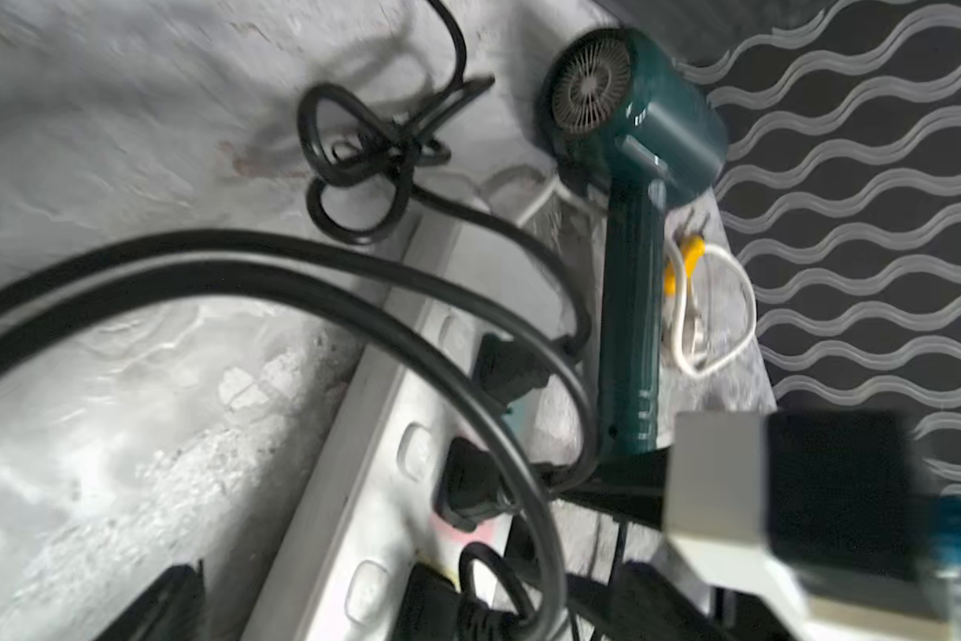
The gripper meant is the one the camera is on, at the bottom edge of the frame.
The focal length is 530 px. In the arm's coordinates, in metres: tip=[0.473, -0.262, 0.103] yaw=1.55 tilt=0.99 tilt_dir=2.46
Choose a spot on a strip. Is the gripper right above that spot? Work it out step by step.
Strip: pixel (324, 587)
Going straight down, the gripper lands at: (211, 536)
Offset right in the picture ≈ 0.022 m
Offset up in the picture ≈ -0.013 m
Picture right, in the arm's axes = (cos(yaw), sin(yaw)) = (cos(1.55), sin(1.55)) = (0.021, 1.000)
Picture up, in the arm's axes = (-sin(yaw), cos(yaw)) = (-1.000, 0.021)
Move = offset right * picture right + offset up * picture up = 0.022 * (0.021, 1.000) + (-0.013) * (-1.000, 0.021) = (0.013, 0.022) m
New position = tip + move = (0.473, -0.262) + (0.013, 0.022) = (0.486, -0.240) m
Length of the move = sqrt(0.013^2 + 0.022^2) = 0.026 m
Lined up (within 0.02 m)? 0.026 >= 0.02, so no
